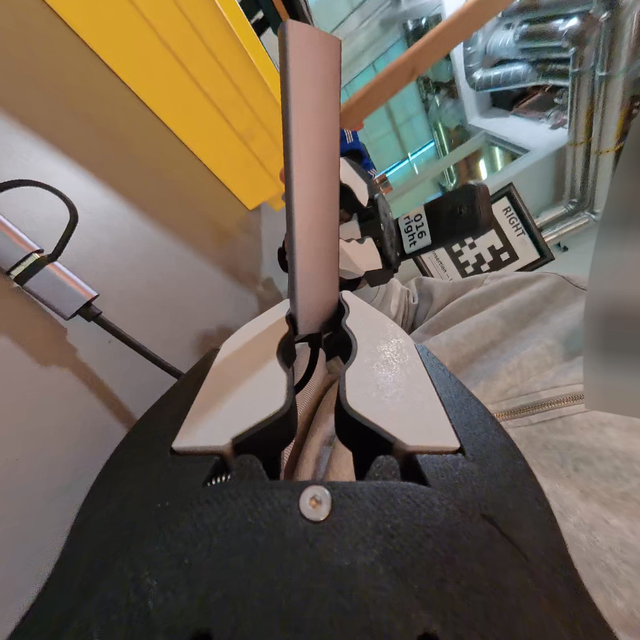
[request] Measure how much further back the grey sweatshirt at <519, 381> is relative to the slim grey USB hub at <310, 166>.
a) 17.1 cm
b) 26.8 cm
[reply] a
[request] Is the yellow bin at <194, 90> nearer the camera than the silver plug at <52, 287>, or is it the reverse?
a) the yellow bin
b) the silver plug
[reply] b
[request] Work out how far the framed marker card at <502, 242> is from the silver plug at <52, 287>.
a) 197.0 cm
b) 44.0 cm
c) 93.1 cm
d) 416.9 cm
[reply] c
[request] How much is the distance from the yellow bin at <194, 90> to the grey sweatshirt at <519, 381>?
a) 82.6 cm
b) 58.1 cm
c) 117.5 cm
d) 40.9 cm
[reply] d
